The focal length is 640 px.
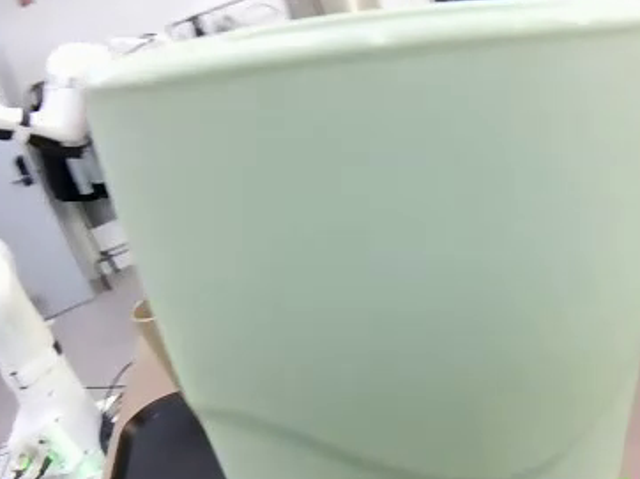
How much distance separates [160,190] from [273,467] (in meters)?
0.039

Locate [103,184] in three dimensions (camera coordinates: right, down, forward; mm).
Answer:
(-1471, -386, 4121)

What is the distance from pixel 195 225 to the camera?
64 mm

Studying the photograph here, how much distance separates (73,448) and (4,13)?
13.613ft

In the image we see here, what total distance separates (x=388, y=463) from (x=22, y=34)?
15.869 feet

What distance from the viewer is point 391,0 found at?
14.104ft

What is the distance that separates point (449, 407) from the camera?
0.217 feet

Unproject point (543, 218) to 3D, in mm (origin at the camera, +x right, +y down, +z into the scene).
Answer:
(21, -2, 58)

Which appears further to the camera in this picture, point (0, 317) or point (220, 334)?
point (0, 317)

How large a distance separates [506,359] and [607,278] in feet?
0.047

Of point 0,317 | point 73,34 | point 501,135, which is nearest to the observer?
point 501,135

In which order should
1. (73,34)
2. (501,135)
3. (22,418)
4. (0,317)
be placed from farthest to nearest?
(73,34)
(22,418)
(0,317)
(501,135)

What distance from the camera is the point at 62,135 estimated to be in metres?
1.086

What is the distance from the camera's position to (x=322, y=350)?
6.6cm

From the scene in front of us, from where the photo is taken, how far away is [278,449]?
76 mm

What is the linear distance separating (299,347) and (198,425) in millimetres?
689

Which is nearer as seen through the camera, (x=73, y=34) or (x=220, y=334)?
(x=220, y=334)

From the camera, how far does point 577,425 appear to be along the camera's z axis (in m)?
0.072

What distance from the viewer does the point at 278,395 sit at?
2.78 inches

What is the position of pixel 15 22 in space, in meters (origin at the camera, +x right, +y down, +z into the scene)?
(-2.243, -1.600, 4.069)

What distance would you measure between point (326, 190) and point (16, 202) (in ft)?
14.627

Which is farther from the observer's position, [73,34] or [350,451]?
[73,34]

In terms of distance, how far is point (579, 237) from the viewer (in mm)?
60
